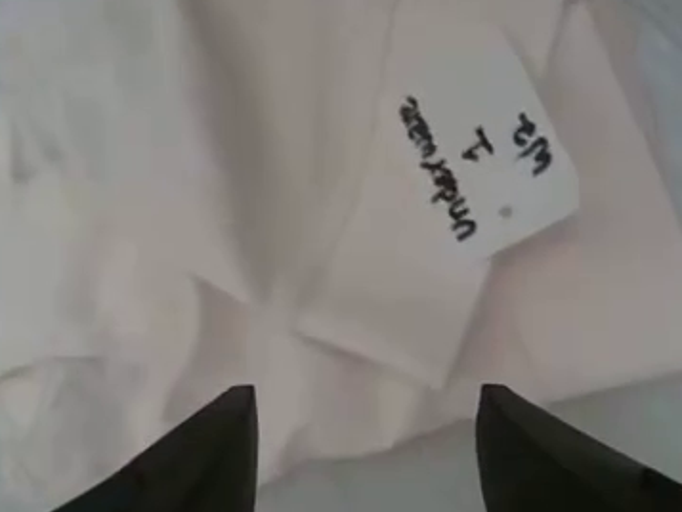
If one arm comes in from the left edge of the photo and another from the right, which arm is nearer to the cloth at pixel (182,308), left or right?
left
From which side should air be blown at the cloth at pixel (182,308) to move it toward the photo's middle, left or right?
left
